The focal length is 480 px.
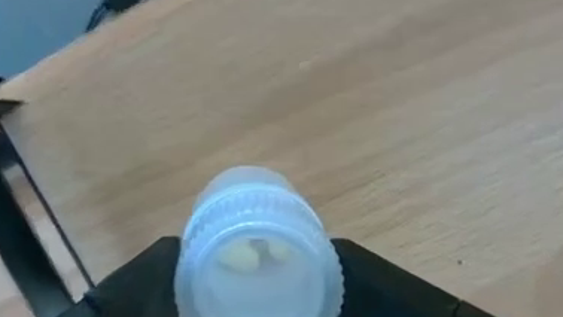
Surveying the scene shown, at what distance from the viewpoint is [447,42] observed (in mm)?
147

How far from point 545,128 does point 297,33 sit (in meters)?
0.078

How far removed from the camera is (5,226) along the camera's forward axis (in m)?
0.113

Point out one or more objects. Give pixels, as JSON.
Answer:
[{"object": "clear bottle", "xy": [258, 283]}]

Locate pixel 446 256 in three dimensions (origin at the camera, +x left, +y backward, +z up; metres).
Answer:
(-0.049, -0.152, -0.030)

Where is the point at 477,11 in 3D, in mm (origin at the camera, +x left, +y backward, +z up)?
(-55, -146, 42)

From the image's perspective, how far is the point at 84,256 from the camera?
142 millimetres

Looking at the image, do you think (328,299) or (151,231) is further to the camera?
(151,231)

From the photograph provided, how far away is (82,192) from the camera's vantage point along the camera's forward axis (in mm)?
140

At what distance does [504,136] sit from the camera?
0.150 m

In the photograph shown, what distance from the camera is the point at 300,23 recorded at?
5.60 inches

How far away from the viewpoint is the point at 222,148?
14.3 centimetres

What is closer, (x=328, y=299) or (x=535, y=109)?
(x=328, y=299)

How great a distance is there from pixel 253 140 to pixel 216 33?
1.30 inches

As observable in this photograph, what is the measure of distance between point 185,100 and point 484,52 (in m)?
0.087

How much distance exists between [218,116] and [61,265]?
0.065 meters

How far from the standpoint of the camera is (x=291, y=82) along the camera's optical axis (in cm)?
14.4
